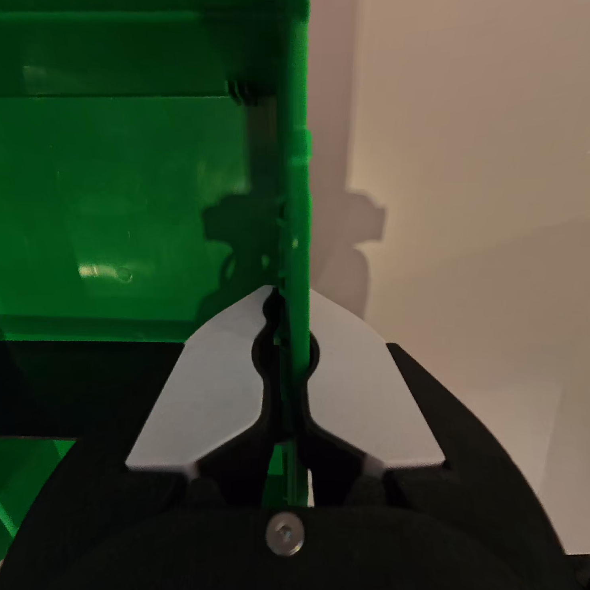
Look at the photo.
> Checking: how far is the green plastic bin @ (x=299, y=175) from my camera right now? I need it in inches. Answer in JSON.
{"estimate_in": 3.0}
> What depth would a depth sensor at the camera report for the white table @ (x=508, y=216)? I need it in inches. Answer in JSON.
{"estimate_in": 6.7}
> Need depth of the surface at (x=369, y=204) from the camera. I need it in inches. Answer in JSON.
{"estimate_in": 6.7}
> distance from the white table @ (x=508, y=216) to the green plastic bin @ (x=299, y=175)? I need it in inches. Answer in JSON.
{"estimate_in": 5.7}
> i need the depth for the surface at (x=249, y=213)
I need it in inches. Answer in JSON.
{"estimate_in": 6.7}
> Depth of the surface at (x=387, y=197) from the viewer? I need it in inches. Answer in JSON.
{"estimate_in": 6.6}
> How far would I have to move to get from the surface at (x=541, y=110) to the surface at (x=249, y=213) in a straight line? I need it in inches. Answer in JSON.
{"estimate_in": 5.6}
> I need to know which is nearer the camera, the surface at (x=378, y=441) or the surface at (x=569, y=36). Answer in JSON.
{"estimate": "surface at (x=378, y=441)"}
